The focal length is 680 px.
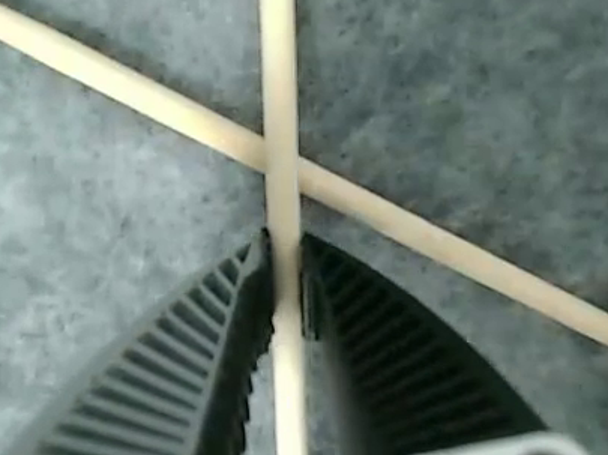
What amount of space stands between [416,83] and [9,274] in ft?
0.279

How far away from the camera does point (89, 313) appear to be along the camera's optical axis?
0.449ft

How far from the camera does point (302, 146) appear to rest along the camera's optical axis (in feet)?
0.405

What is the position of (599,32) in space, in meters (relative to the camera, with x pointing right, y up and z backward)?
(0.053, 0.035, -0.116)

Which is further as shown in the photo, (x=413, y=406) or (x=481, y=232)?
(x=481, y=232)

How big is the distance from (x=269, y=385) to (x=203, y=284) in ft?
0.114

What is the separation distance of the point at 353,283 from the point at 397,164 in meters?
0.025

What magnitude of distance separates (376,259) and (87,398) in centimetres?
5.9

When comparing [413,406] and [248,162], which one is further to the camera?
[248,162]

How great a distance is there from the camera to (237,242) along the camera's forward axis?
130 millimetres

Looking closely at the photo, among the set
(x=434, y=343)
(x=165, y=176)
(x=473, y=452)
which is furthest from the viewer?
(x=165, y=176)

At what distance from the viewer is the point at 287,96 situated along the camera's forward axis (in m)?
0.118

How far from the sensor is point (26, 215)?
0.427 ft

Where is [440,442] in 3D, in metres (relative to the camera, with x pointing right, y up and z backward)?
(0.017, -0.026, -0.084)

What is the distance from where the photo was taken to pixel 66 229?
0.131m

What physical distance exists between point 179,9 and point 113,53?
1.4 cm

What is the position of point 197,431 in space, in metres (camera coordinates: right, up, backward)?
(-0.013, -0.025, -0.087)

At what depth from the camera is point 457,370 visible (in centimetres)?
9.3

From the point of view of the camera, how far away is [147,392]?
0.305ft

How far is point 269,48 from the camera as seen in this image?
0.116 meters

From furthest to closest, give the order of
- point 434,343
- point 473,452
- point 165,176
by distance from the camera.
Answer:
1. point 165,176
2. point 434,343
3. point 473,452

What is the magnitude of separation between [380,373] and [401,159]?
0.143ft
